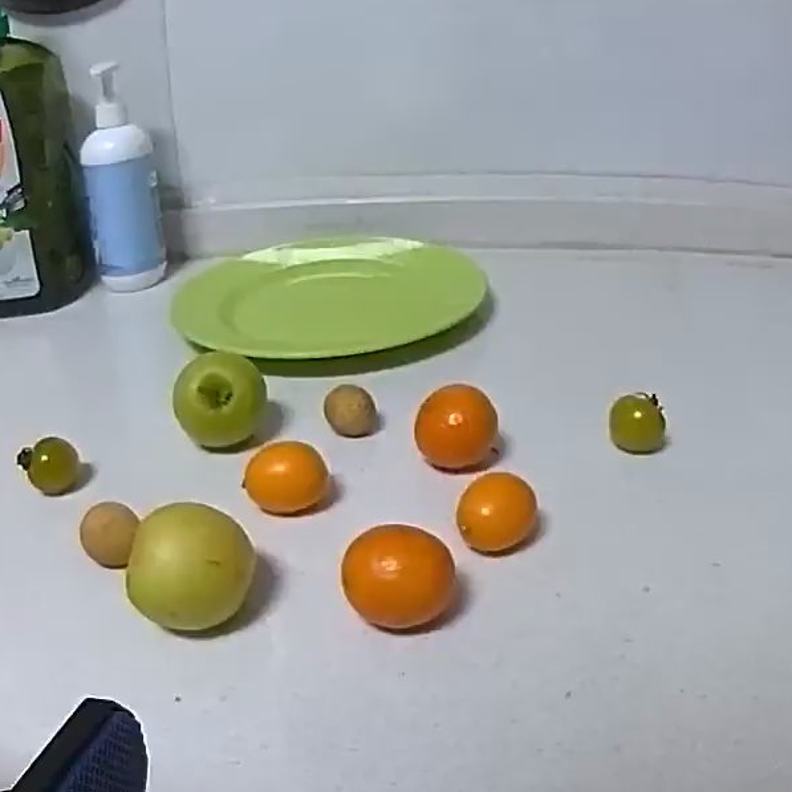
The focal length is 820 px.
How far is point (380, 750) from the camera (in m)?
0.260
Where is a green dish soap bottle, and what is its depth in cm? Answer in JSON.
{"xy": [3, 155], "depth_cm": 51.5}
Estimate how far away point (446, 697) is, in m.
0.280
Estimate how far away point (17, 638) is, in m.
0.294
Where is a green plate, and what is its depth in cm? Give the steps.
Location: (327, 299)
Opposite edges: (172, 311), (485, 285)
Span in pixels = √((485 − 172)² + (311 − 285)²) = 314 px
Real span ≈ 22.1 cm
Depth = focal length × real span / span in pixels = 820 × 22.1 / 314 = 57.7 cm
